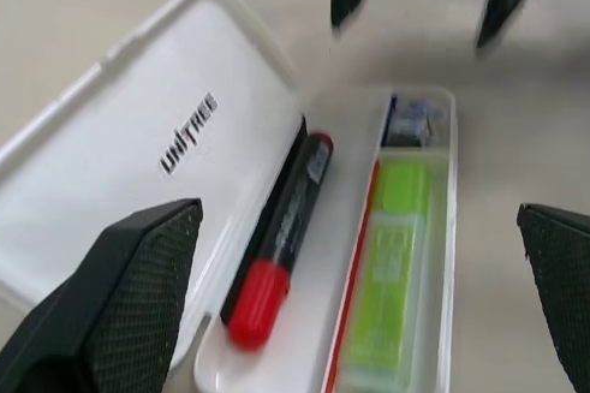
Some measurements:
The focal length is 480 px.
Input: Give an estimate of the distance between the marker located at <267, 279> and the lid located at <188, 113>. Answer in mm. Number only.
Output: 88
